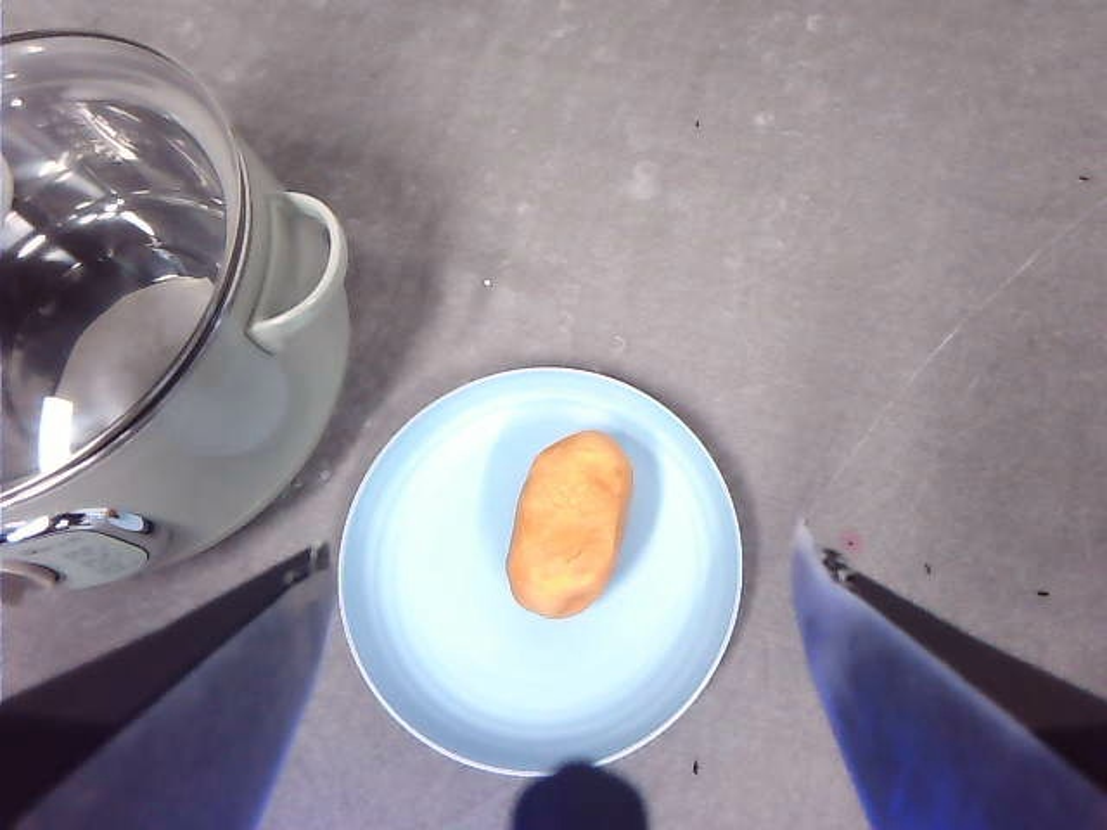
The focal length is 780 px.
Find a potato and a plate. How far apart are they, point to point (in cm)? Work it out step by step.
Potato: at (575, 500), depth ~ 35.8 cm
Plate: at (516, 692), depth ~ 38.3 cm
Offset across the image ~ 10.1 cm
Depth offset = 38.3 - 35.8 = 2.5 cm
Straight-line distance = sqrt(offset across the image**2 + depth offset**2) = sqrt(10.1**2 + 2.5**2) = 10.4 cm
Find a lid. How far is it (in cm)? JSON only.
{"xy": [121, 206], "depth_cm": 44.2}
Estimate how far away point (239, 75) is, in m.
0.55
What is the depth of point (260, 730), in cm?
9.3
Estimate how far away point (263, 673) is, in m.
0.09
